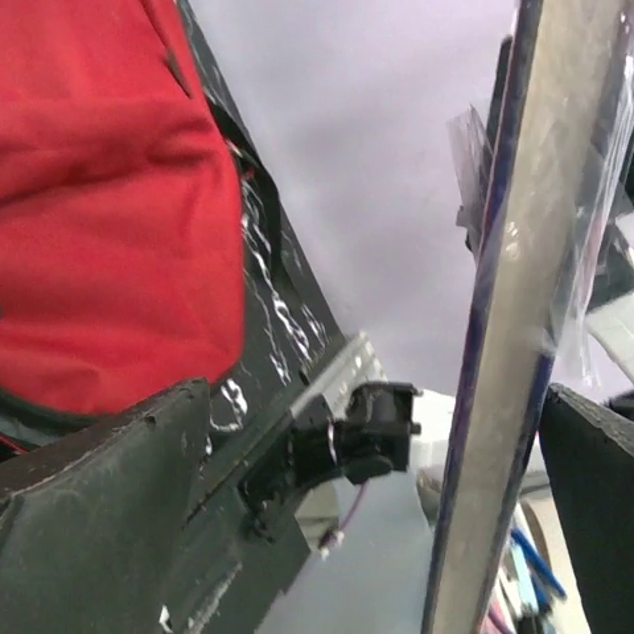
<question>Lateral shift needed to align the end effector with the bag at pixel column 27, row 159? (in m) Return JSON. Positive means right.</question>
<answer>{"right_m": -0.200}</answer>
